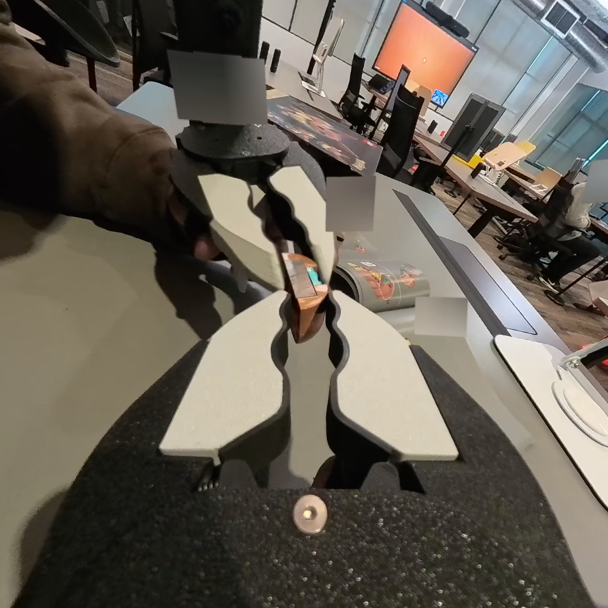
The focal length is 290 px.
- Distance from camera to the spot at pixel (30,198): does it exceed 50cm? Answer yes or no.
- No.
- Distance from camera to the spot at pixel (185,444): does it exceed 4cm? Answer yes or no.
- Yes.
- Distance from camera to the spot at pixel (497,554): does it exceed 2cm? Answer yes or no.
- Yes.
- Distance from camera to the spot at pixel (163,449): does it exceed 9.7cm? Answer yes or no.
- No.
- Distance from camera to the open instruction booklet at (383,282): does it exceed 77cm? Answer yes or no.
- No.
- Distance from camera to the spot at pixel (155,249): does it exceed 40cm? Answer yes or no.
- No.
